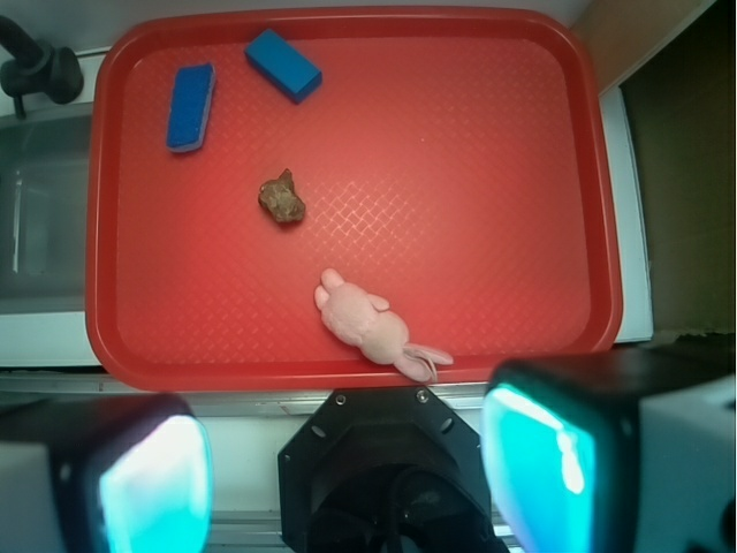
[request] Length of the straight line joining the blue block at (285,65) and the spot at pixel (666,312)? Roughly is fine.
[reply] 15 inches
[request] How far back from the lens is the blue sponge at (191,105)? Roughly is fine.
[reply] 12 inches
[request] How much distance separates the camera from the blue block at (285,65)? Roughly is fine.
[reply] 12 inches
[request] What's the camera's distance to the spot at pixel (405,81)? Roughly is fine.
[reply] 12 inches
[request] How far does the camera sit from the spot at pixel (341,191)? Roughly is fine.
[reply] 12 inches
